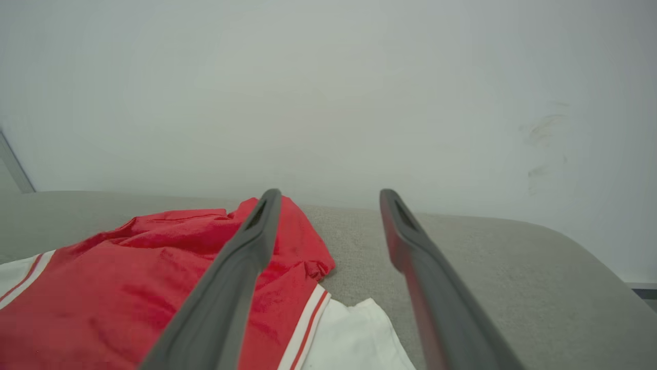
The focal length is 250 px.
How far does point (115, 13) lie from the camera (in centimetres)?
49.1

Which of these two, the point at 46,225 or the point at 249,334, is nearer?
the point at 249,334

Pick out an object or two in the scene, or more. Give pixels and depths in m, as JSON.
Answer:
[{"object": "garment", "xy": [128, 287], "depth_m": 0.244}]

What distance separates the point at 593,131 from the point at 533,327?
1.595 ft

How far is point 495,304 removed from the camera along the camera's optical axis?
254 mm

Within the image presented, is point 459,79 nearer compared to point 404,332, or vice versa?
point 404,332

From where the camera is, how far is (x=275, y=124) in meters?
0.548

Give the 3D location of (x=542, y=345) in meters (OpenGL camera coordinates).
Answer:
(0.195, -0.147, -0.215)

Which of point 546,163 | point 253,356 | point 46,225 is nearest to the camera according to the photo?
point 253,356

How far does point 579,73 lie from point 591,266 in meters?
0.361

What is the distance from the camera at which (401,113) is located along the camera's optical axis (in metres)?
0.511

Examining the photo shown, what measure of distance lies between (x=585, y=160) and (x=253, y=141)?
2.358 ft

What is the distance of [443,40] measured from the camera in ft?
1.476

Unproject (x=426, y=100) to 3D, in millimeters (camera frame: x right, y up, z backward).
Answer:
(196, 163, -495)

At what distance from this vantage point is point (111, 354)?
0.635 ft

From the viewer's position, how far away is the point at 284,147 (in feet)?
1.863

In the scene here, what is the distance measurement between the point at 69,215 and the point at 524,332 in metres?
0.661

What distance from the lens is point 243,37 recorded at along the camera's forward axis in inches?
19.05
